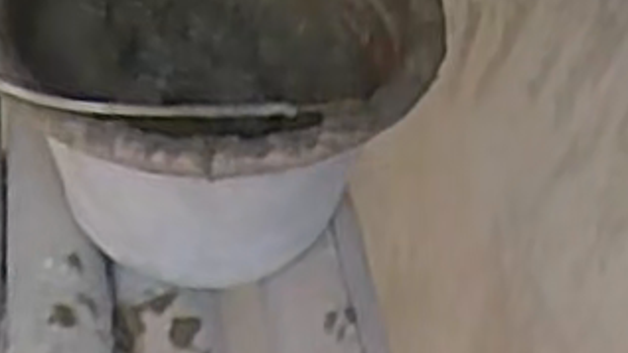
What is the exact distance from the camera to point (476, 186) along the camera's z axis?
4.299 feet

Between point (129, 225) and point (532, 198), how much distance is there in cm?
50.8

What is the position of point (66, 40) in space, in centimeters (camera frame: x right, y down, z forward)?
(-14.2, -7.8, 74.4)

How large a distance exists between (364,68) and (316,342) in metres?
0.169

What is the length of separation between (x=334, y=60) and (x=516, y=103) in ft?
1.404

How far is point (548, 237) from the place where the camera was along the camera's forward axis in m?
1.125

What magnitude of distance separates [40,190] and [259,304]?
15.8cm

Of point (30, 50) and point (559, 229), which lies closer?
point (30, 50)

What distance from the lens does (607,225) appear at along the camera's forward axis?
3.347 ft

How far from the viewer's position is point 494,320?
124.5cm

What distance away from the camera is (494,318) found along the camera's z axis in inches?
49.04

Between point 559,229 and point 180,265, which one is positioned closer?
point 180,265

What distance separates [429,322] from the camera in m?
1.420

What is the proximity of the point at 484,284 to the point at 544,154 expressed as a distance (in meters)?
0.185

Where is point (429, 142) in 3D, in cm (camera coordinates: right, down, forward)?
(12.9, -3.7, 147.3)

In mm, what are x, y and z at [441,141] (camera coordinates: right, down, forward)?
(137, -38, 1422)

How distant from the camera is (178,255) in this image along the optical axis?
2.446 feet

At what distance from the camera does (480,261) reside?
1286 mm

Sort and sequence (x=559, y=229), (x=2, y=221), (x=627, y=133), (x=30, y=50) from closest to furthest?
(x=30, y=50)
(x=2, y=221)
(x=627, y=133)
(x=559, y=229)

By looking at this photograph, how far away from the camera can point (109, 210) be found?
747 millimetres

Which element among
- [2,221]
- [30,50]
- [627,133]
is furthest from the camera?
[627,133]

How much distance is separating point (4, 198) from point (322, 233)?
0.204 meters
